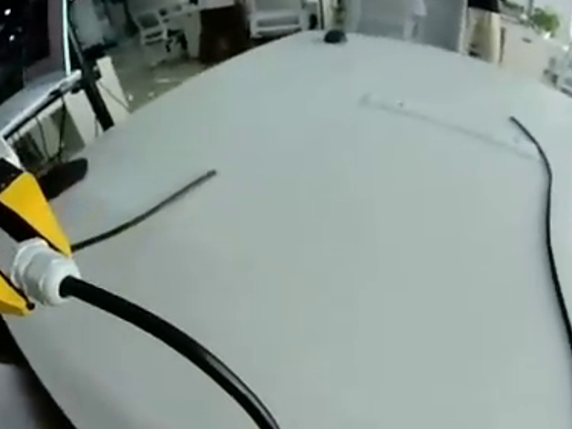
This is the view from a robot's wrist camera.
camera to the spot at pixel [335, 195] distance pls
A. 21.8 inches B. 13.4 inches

B.

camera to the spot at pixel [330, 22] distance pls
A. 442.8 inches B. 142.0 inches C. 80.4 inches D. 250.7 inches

B.

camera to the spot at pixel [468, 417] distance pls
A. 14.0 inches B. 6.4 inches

B.

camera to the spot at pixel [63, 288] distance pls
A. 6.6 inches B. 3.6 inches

B.

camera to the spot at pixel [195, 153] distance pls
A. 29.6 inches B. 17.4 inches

B.

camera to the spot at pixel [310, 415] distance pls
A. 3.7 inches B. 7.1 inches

B.

